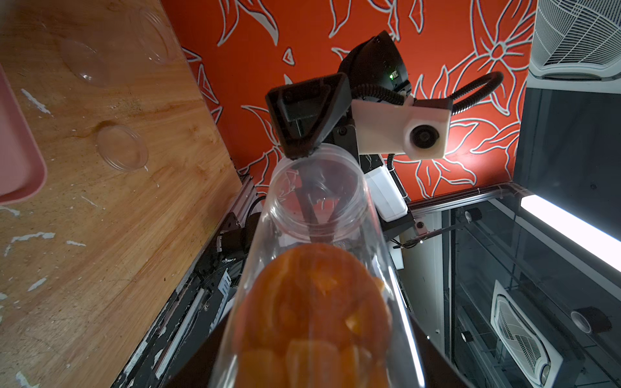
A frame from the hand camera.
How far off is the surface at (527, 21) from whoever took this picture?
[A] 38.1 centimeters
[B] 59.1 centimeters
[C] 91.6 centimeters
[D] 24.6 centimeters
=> B
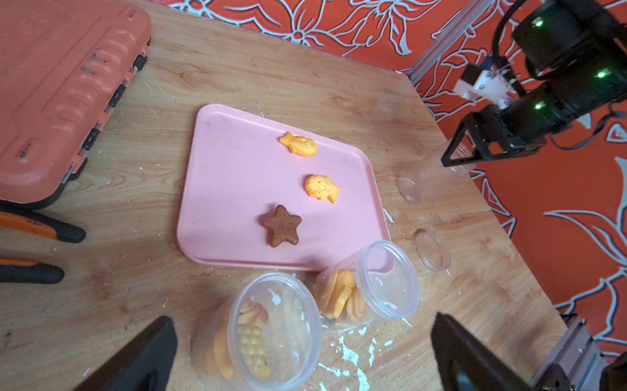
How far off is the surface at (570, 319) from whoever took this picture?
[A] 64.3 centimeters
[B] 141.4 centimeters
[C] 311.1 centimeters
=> A
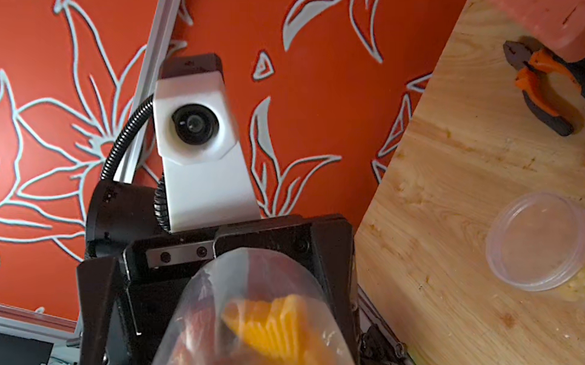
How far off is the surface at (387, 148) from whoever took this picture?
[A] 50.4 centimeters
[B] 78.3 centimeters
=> B
